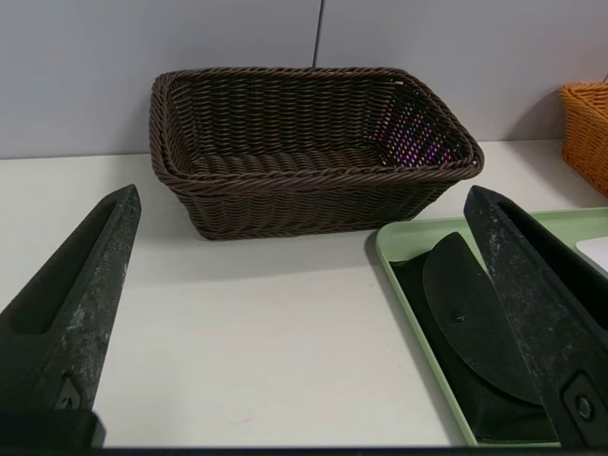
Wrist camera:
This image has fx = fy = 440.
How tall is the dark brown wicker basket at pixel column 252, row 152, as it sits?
105 mm
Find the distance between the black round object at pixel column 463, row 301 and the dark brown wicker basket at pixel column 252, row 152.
288 mm
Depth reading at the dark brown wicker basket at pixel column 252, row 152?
529 mm
